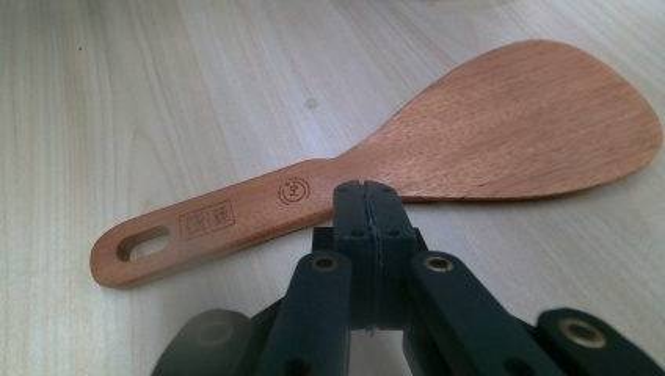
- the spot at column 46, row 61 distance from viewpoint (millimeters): 187
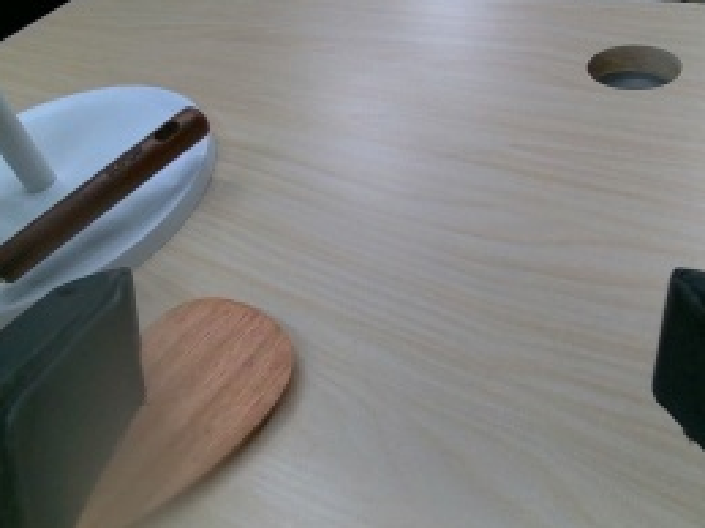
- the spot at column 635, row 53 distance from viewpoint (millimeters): 350
